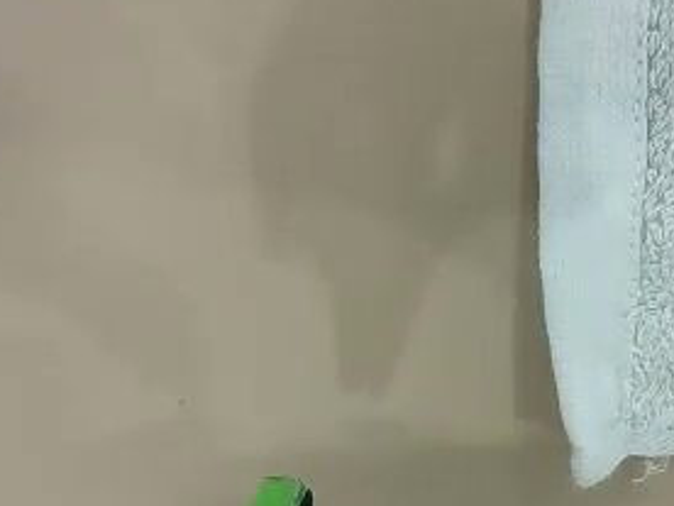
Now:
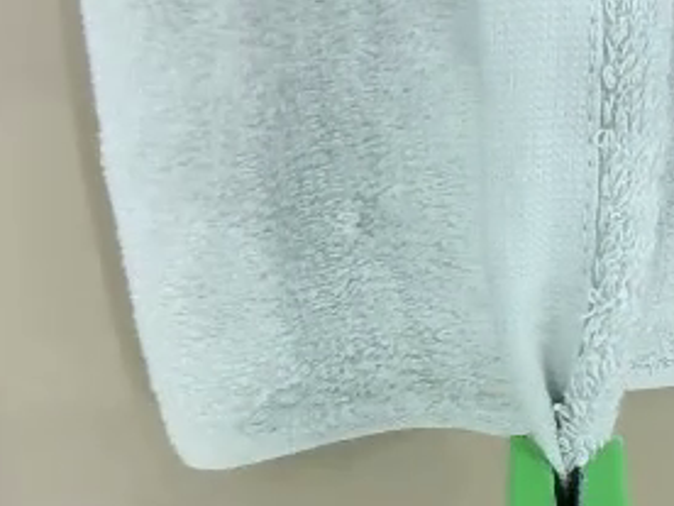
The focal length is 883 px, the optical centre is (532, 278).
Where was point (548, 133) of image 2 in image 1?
out of view
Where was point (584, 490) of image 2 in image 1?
on the gripper
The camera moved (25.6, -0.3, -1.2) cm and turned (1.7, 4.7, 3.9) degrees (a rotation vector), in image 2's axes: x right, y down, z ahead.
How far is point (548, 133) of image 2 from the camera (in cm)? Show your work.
Same point in image 1: out of view, so can't triangulate
Estimated depth ≈ 13.1 cm
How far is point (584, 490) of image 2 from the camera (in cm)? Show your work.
Same point in image 1: it moves with the camera, so can't triangulate
Estimated depth ≈ 13.0 cm
